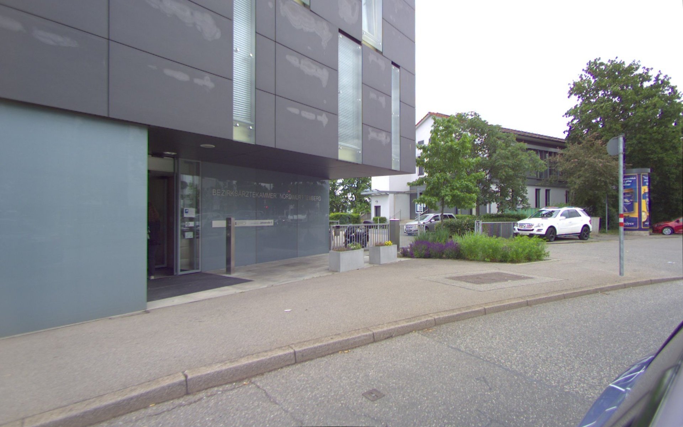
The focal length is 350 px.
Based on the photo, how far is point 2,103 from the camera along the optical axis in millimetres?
4253

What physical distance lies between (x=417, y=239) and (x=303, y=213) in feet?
13.5

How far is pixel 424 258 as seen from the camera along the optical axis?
37.1 ft

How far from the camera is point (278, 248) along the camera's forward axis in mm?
11266

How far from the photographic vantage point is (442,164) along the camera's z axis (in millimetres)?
14133

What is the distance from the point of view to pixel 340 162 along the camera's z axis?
9.62 meters

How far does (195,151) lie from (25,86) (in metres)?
3.52

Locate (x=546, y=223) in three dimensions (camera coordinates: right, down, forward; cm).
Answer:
(1071, 71, 1806)

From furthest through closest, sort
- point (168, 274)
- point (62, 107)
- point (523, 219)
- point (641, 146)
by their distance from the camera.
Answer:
point (641, 146) > point (523, 219) > point (168, 274) > point (62, 107)

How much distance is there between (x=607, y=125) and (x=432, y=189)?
19471mm

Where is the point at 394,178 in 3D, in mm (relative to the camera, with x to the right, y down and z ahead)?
(5520, -2924, 34051)

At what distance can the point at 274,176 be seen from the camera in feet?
36.8

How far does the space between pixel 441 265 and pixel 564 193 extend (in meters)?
29.4

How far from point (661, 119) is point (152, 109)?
3279 centimetres

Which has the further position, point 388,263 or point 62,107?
point 388,263

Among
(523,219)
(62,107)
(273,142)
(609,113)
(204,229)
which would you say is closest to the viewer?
(62,107)

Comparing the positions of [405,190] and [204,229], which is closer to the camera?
[204,229]

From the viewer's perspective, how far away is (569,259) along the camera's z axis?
1086 cm

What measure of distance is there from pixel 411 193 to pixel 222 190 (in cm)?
2747

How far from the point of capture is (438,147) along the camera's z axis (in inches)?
547

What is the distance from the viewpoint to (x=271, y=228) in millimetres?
11135

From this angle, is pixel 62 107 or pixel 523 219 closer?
pixel 62 107

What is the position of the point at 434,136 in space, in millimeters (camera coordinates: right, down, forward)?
(3719, -2663, 13412)
